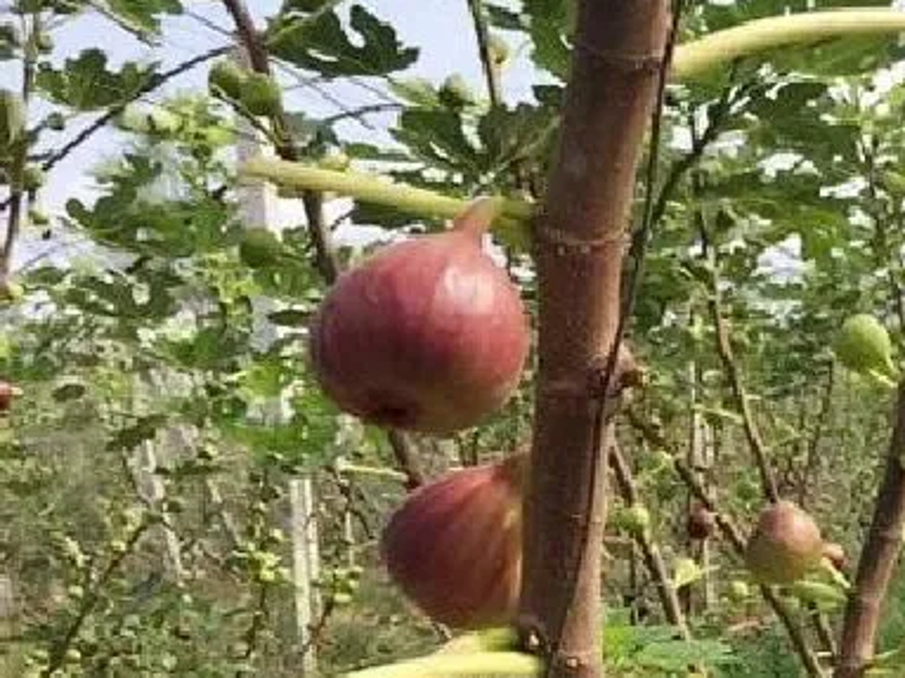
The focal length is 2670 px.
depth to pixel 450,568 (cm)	70
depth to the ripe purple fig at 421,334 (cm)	64
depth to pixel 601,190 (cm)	61
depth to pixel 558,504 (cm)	64
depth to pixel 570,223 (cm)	62
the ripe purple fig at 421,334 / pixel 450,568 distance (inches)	3
